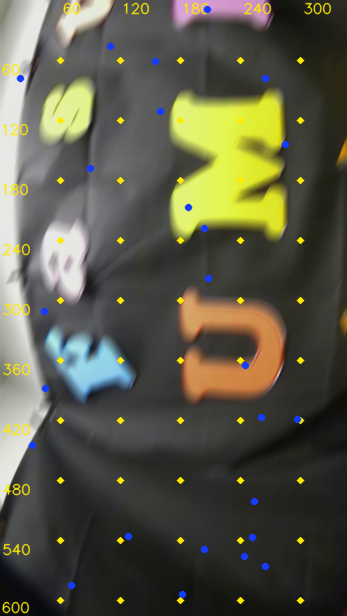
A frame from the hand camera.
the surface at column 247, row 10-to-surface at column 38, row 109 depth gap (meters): 0.30
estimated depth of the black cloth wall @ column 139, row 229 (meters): 0.65
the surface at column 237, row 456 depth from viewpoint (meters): 0.72
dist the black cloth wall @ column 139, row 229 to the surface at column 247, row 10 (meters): 0.64
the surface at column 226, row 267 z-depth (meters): 0.61
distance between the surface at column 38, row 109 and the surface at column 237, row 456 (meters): 1.25
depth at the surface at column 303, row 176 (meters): 0.49
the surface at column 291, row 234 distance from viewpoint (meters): 0.53
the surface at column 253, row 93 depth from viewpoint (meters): 0.47
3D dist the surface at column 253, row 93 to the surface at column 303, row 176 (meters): 0.24
